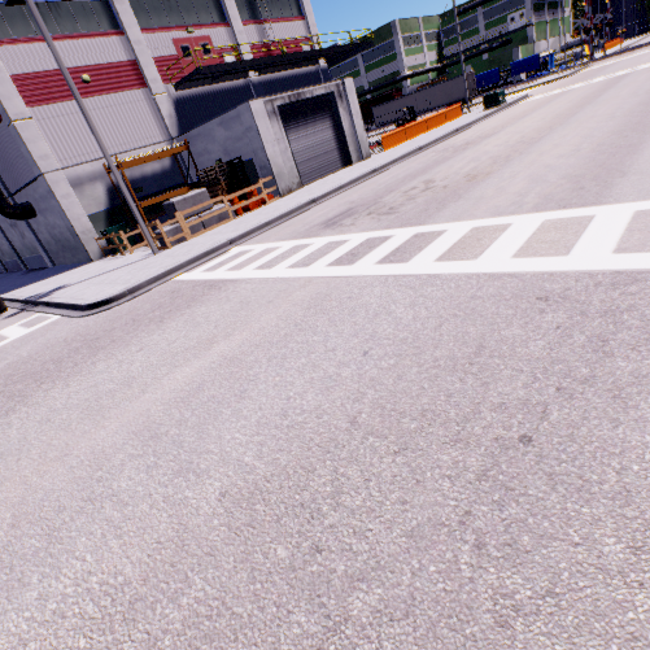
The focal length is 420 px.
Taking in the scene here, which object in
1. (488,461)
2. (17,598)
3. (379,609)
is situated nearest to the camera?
(379,609)

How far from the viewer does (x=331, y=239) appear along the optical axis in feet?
39.2

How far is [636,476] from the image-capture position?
2.80 metres

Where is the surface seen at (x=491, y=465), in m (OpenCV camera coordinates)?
(1.33, 1.12, 3.27)

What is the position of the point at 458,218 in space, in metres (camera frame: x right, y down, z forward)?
(3.15, -2.49, 9.82)

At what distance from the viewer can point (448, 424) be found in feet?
12.5

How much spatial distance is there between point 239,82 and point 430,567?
34167 millimetres

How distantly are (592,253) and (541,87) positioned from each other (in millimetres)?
47360

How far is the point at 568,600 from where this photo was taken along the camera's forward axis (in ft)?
7.47

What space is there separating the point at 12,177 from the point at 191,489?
29.9 metres

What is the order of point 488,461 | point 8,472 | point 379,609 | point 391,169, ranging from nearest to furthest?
point 379,609 → point 488,461 → point 8,472 → point 391,169

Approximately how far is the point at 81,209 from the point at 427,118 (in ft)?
84.9

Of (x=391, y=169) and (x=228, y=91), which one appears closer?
(x=391, y=169)

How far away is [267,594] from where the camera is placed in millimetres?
2869

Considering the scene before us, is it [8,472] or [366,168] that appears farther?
[366,168]

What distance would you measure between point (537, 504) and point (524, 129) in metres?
21.4

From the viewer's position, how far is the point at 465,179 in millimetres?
13616

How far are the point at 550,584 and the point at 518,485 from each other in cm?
74

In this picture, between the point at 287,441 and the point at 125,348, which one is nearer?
the point at 287,441

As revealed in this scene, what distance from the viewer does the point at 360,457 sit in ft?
12.5

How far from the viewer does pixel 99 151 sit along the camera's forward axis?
24.0 metres

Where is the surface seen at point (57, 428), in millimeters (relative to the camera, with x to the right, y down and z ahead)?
(-4096, 1602, 6369)

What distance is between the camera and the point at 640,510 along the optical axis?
260 cm
